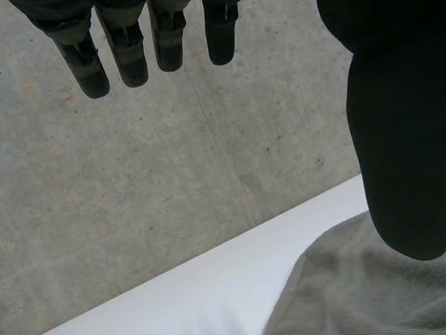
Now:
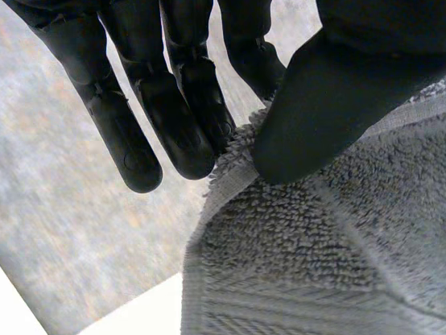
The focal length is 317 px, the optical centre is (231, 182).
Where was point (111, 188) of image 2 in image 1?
[73, 196]
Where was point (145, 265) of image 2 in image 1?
[101, 276]
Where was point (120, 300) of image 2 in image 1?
[73, 310]
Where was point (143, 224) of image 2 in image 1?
[103, 235]
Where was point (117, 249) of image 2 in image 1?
[74, 258]
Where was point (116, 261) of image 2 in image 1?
[71, 270]
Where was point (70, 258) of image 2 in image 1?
[22, 265]
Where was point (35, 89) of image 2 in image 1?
[0, 88]
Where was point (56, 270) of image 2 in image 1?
[5, 277]
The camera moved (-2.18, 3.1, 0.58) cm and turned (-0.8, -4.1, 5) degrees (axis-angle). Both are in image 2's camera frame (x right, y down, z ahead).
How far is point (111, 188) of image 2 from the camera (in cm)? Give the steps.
In image 1: (73, 196)
Lens distortion: small
Without the rotation = (73, 196) rotated by (0.8, 4.1, -5) degrees = (102, 203)
Disparity in y = 203 − 188 = 15 px
Pixels from centre = 203 − 182 = 21 px
Depth = (focal length × move down − pixels from centre × move ahead) ÷ disparity = (317 × 3.1 − 21 × 0.58) ÷ 15 = (982.7 − 12.18) ÷ 15 = 970.52 ÷ 15 = 64.7 cm
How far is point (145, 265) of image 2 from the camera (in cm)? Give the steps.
In image 1: (101, 276)
Lens distortion: small
Without the rotation = (101, 276) rotated by (0.8, 4.1, -5) degrees = (135, 279)
Disparity in y = 279 − 265 = 14 px
Pixels from centre = 279 − 182 = 97 px
Depth = (focal length × move down − pixels from centre × move ahead) ÷ disparity = (317 × 3.1 − 97 × 0.58) ÷ 14 = (982.7 − 56.26) ÷ 14 = 926.44 ÷ 14 = 66.2 cm
